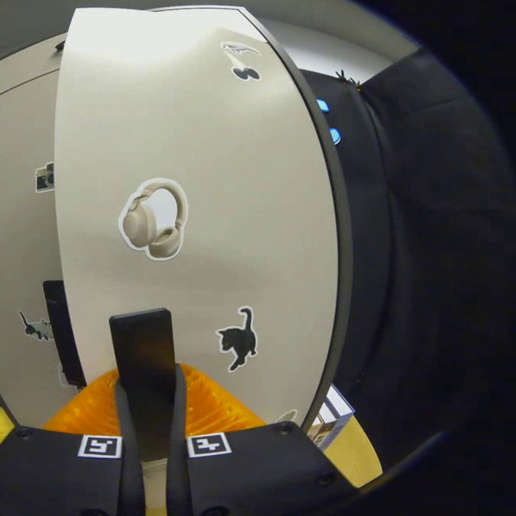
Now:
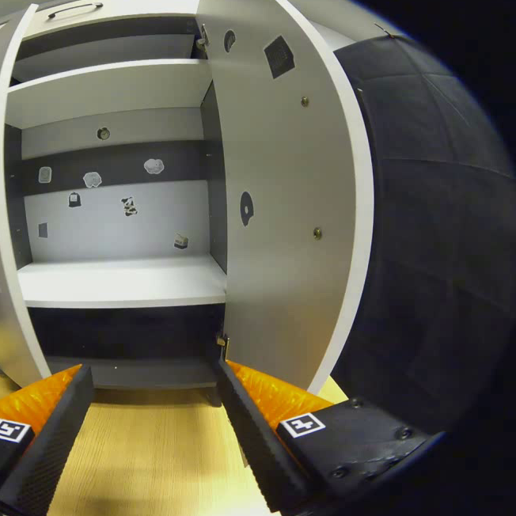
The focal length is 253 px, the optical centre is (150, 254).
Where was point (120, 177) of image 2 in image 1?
hidden
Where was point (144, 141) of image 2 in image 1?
hidden
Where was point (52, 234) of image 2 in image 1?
hidden
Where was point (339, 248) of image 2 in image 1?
moved
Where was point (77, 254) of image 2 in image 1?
hidden
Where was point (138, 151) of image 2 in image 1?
hidden
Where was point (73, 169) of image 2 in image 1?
hidden
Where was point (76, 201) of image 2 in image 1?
hidden
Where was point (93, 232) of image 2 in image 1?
hidden
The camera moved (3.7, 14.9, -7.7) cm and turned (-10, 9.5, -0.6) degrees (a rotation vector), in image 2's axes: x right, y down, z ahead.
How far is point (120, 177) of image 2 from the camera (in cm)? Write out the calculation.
Same point in image 1: hidden, so can't triangulate
Depth ≈ 58.9 cm
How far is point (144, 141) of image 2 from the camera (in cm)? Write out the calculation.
Same point in image 1: hidden, so can't triangulate
Depth ≈ 56.3 cm
